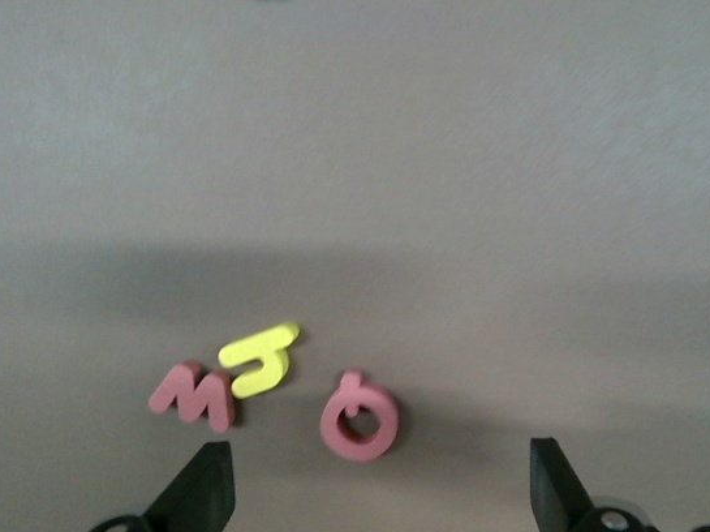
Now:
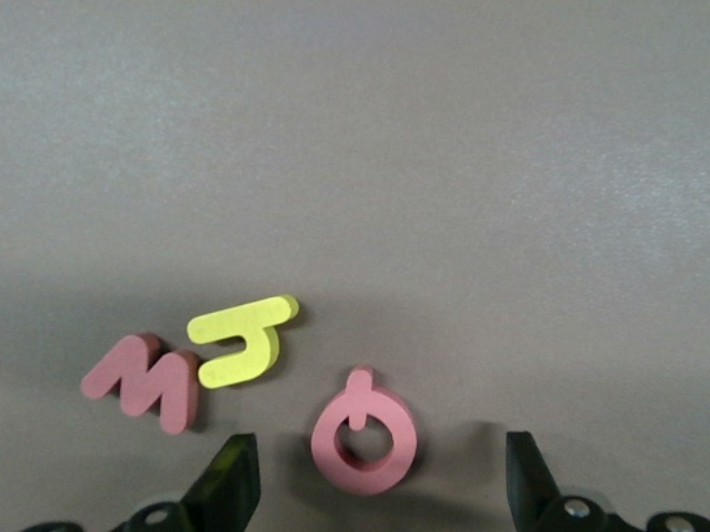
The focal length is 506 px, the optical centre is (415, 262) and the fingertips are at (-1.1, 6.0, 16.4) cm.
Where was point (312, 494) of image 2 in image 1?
[325, 461]
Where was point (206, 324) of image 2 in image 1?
[231, 351]
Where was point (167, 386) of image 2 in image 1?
[210, 399]
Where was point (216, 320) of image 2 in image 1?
[238, 348]
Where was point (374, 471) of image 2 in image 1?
[368, 443]
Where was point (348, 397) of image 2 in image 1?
[343, 393]
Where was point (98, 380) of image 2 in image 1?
[160, 399]
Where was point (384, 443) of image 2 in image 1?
[374, 423]
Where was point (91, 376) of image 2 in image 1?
[155, 397]
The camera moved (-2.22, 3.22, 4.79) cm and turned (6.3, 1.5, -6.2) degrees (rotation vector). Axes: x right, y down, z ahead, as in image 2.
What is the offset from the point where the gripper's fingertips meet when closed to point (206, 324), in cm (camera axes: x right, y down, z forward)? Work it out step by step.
In image 1: (231, 351)
Lens distortion: small
With the camera's turn undone = (231, 351) rotated by (-6.3, -1.5, 6.2) degrees = (199, 389)
Shift in y = 389 - 324 = 65 px
Pixels from centre = 389 - 262 = 127 px
Depth = (focal length * move down - pixels from centre * move ahead) / shift = (506 * 3.22 - 127 * 4.79) / 65 = (1629.32 - 608.33) / 65 = 1020.99 / 65 = 15.7 cm
Right of the camera = (x - centre x) * depth / focal length = (206 - 415) * 15.7 / 506 = -6.5 cm
Down from the camera = (y - centre y) * depth / focal length = (324 - 262) * 15.7 / 506 = 1.9 cm
Offset = (right, down, depth) - fingertips = (-6.5, 1.9, 15.7) - (-1.1, 6.0, 16.4) = (-5.4, -4.1, -0.7) cm
Would the fingertips close on that exact spot? no
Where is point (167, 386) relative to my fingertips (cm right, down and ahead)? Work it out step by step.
In image 1: (210, 399)
Lens distortion: small
With the camera's turn undone = (210, 399) rotated by (-6.3, -1.5, 6.2) degrees = (170, 438)
Shift in y = 438 - 386 = 52 px
Pixels from centre = 438 - 262 = 176 px
Depth = (focal length * move down - pixels from centre * move ahead) / shift = (506 * 3.22 - 176 * 4.79) / 52 = (1629.32 - 843.04) / 52 = 786.28 / 52 = 15.1 cm
Right of the camera = (x - centre x) * depth / focal length = (167 - 415) * 15.1 / 506 = -7.4 cm
Down from the camera = (y - centre y) * depth / focal length = (386 - 262) * 15.1 / 506 = 3.7 cm
Offset = (right, down, depth) - fingertips = (-7.4, 3.7, 15.1) - (-1.1, 6.0, 16.4) = (-6.3, -2.3, -1.3) cm
Would the fingertips close on that exact spot? no
